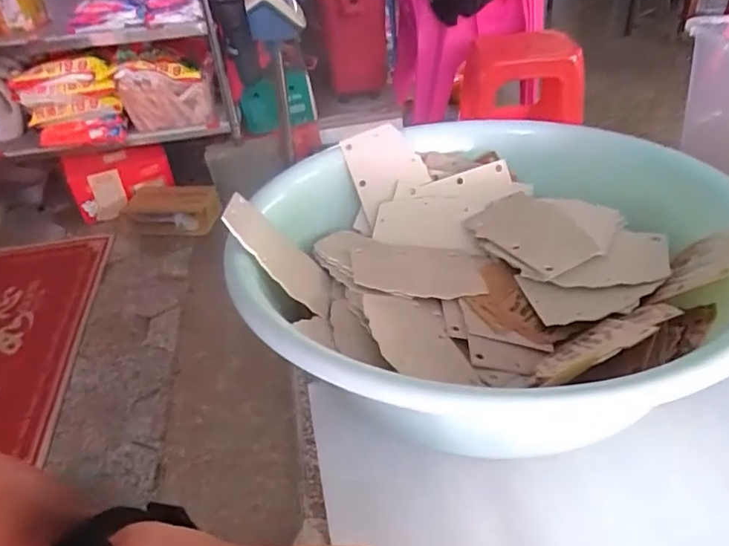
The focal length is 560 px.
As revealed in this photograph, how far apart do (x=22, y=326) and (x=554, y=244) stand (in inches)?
66.67

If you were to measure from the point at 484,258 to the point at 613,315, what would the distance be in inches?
3.95

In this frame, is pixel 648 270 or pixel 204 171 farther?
pixel 204 171

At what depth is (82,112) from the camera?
1.846 metres

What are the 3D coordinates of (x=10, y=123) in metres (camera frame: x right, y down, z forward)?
(-1.271, -0.535, 2.015)

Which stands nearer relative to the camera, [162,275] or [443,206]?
[443,206]

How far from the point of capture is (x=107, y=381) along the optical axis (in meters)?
1.449

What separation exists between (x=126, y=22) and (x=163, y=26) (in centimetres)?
15.6

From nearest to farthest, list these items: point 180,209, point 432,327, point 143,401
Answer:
point 432,327
point 143,401
point 180,209

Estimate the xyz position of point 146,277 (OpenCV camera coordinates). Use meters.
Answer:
(-0.720, 0.015, 1.850)

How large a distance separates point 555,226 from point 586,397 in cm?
18.5

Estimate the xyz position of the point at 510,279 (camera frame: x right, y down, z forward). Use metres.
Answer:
(0.098, 0.005, 0.372)

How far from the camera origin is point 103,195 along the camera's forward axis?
2043 millimetres

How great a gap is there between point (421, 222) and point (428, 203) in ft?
0.055

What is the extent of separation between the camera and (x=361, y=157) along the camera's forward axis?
431mm

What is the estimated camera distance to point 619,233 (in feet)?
1.208

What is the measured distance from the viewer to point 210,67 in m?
1.961

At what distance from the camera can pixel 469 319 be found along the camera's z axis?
0.335 meters

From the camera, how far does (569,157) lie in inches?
16.98

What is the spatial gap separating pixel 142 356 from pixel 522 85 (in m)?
1.404

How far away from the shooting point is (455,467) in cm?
29.0

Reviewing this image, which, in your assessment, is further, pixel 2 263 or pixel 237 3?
pixel 2 263

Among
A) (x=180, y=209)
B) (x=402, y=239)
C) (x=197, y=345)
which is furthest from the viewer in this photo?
(x=180, y=209)
